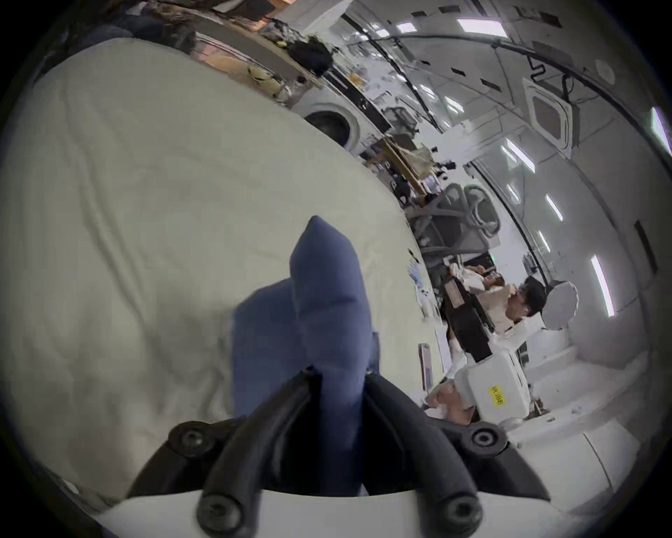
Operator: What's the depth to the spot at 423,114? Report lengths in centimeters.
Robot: 582.5
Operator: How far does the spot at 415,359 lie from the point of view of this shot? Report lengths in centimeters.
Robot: 54.3
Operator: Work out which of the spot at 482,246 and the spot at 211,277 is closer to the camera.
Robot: spot at 211,277
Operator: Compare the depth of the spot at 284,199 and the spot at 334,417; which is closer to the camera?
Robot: spot at 334,417
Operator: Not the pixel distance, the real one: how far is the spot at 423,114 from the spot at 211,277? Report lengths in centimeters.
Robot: 907.9
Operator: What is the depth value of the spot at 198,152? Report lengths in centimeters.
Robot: 26.4
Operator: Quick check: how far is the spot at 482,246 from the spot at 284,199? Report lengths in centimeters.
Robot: 124.7
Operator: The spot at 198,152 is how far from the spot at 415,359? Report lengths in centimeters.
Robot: 75.0
